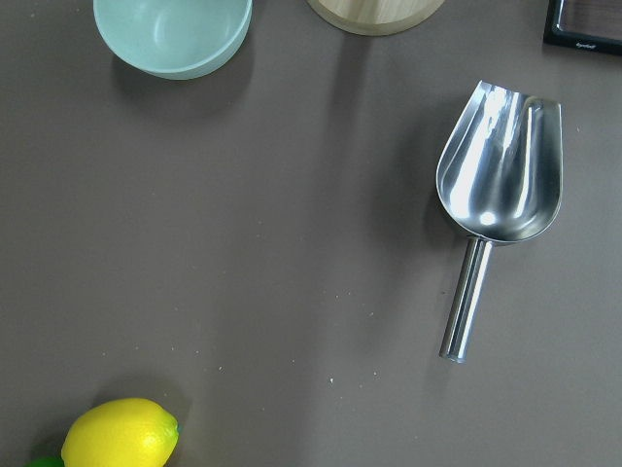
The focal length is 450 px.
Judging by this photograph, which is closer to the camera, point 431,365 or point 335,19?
point 431,365

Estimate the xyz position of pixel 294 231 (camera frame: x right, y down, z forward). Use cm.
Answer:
(-1.5, -0.1, 39.9)

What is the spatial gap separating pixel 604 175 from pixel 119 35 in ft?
1.43

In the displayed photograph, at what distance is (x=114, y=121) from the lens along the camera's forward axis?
42.2 cm

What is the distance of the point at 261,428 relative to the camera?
383 mm

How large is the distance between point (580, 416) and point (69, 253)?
463mm

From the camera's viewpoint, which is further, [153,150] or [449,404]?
[153,150]

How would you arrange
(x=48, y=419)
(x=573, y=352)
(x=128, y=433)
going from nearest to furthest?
(x=128, y=433)
(x=573, y=352)
(x=48, y=419)

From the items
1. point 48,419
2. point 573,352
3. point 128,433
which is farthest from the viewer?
point 48,419

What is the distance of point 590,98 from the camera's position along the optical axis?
39.4 centimetres

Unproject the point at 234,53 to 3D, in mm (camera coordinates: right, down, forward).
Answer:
(-68, -156, 392)

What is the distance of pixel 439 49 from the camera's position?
1.338 ft

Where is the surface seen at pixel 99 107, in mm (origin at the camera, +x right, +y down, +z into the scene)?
(-201, -118, 424)

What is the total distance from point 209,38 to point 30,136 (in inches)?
7.64

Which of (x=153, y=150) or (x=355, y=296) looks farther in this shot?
(x=153, y=150)

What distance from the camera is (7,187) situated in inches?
16.62

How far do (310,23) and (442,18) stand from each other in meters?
0.12

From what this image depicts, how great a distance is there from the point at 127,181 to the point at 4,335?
0.586 feet

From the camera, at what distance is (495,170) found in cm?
37.3

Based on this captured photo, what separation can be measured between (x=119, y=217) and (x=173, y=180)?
60mm

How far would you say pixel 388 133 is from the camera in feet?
1.32

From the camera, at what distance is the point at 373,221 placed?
1.297ft

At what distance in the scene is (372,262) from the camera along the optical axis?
0.39m
